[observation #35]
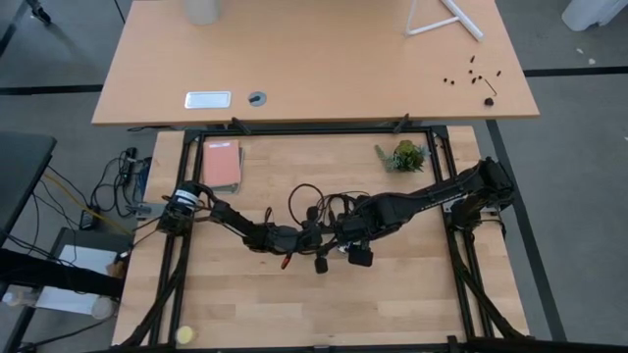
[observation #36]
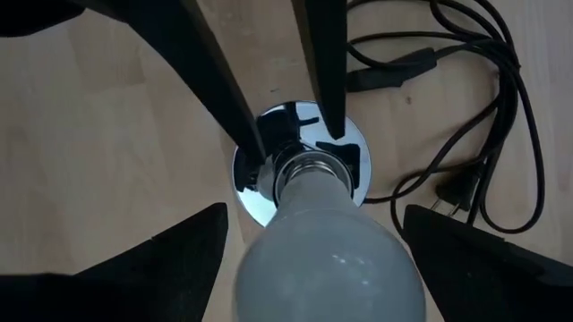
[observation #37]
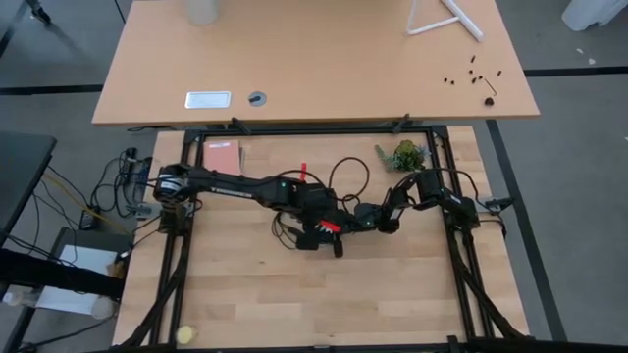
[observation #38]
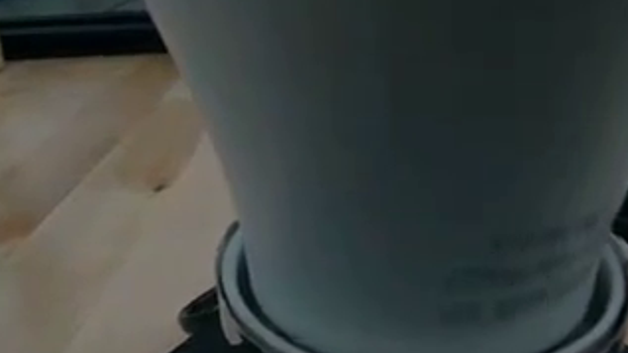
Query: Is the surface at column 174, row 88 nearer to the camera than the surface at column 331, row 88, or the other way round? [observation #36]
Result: the surface at column 331, row 88
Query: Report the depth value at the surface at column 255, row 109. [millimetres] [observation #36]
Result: about 221 millimeters
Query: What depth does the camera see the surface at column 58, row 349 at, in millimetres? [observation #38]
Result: about 183 millimeters
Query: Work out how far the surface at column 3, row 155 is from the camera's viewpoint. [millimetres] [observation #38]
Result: about 338 millimeters
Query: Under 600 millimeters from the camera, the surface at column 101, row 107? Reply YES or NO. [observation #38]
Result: YES
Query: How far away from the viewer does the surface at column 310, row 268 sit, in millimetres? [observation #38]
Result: about 67 millimeters
